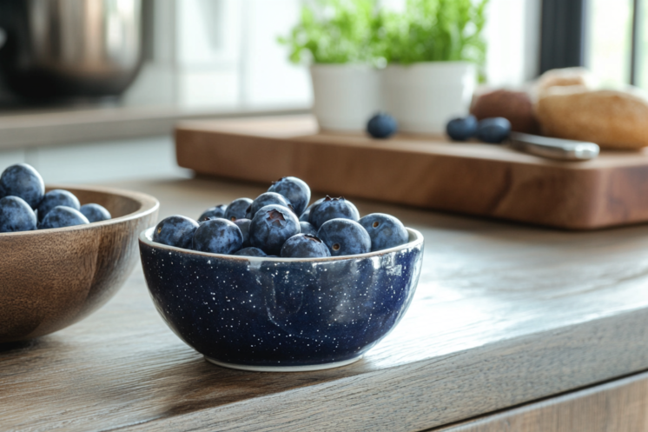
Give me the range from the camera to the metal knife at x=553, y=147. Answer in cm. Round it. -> 79cm or so.
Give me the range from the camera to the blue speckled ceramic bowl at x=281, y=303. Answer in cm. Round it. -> 48cm or so.
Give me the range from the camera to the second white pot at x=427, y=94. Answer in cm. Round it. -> 97cm or so.
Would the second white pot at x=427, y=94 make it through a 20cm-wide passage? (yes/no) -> yes
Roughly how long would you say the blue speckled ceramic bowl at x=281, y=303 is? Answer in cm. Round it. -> 9cm.
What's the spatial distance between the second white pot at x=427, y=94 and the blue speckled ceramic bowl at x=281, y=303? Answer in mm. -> It comes to 514mm.
